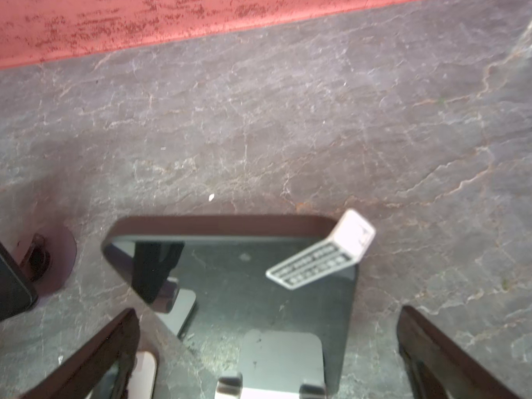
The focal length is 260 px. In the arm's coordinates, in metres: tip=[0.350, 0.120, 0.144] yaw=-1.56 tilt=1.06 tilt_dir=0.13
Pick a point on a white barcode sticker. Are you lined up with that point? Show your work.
White barcode sticker: at (323, 258)
Going straight down, the gripper lands at: (297, 341)
Offset right in the image ≈ 0.024 m
Offset up in the image ≈ 0.009 m
Image right, in the arm's axes = (cos(yaw), sin(yaw)) = (cos(-1.56), sin(-1.56)) = (0.011, -1.000)
Image up, in the arm's axes = (-sin(yaw), cos(yaw)) = (1.000, 0.011)
Move = offset right · image right + offset up · image up = 0.024 · (0.011, -1.000) + 0.009 · (1.000, 0.011) = (0.009, -0.024) m
Goal = tip + move = (0.350, 0.120) + (0.009, -0.024) = (0.359, 0.096) m
Distance to move = √(0.009² + (-0.024)²) = 0.026 m
Lined up (within 0.02 m)? 0.026 ≥ 0.02, so no
